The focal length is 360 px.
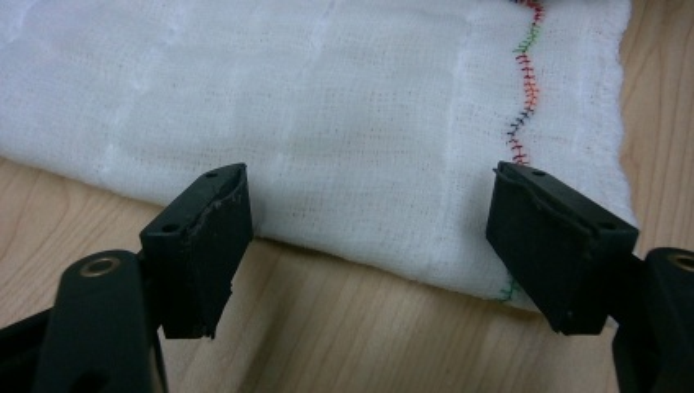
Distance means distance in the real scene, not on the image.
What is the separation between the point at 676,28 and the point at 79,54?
0.219 m

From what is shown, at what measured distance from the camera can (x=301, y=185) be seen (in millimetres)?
97

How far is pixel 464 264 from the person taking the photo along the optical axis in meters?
0.089

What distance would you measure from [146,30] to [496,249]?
0.132 m

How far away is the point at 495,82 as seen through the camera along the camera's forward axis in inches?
4.23

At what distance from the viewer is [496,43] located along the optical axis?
0.114 meters

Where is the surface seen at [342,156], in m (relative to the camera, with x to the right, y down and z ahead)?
(-0.001, -0.011, 0.098)

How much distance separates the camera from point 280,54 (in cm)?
11.3

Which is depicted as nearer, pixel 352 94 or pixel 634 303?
pixel 634 303

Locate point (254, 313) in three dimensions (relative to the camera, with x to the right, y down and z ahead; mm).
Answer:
(-25, 32, 97)

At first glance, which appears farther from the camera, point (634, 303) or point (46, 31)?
point (46, 31)

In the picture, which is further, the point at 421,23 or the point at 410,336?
the point at 421,23

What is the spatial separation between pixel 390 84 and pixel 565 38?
0.211 feet

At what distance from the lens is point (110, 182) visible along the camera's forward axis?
10.4 centimetres

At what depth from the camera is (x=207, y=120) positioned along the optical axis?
0.105 m

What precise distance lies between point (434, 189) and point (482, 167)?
0.051 ft

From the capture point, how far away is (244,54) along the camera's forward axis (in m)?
0.114

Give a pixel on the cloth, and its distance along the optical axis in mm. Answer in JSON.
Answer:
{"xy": [344, 123], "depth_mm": 101}
